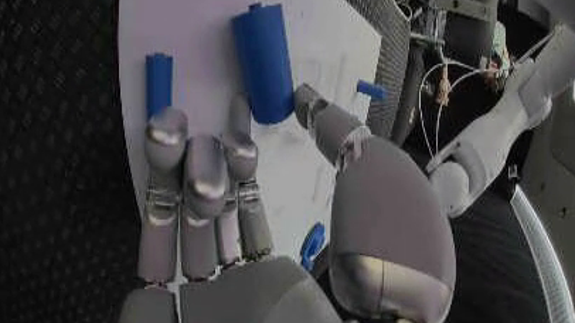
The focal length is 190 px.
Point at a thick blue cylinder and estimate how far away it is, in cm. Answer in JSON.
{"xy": [259, 31], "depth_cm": 10.6}
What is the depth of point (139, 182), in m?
0.10
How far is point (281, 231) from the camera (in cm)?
23.9
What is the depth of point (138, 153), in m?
0.10
